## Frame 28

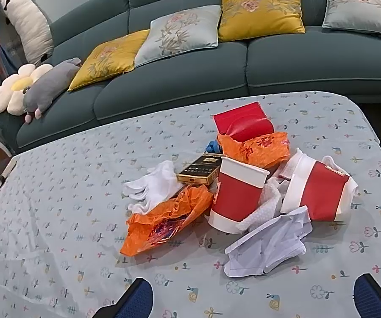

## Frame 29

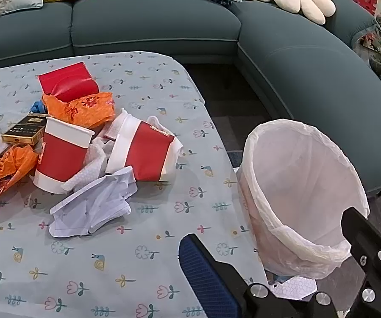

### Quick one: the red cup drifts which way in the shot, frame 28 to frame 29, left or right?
left

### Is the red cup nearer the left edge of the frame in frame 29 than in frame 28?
yes

